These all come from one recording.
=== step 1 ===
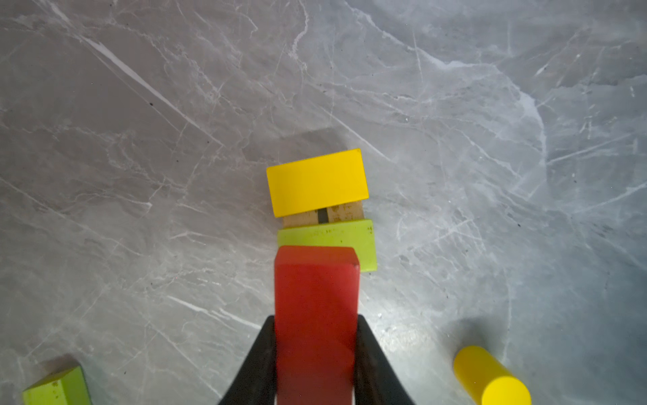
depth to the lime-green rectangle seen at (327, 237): 14.1 cm
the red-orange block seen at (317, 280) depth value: 7.8 cm
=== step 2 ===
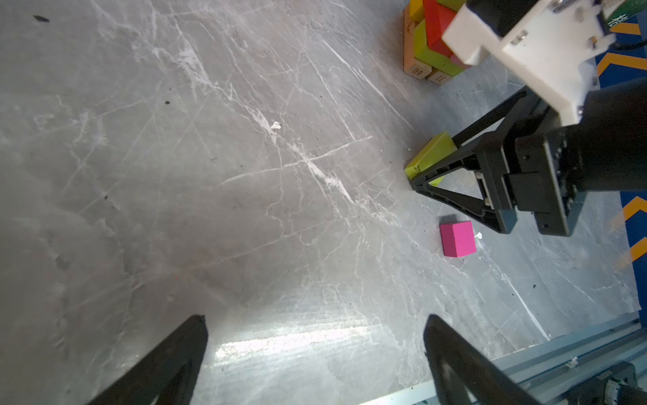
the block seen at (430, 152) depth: 21.8 cm
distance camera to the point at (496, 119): 19.8 cm
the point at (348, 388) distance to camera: 17.3 cm
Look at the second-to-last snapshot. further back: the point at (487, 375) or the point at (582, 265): the point at (582, 265)
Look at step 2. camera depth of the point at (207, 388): 13.7 cm
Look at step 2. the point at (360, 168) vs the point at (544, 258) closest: the point at (360, 168)
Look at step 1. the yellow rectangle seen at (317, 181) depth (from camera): 14.2 cm
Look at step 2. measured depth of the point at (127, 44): 14.1 cm
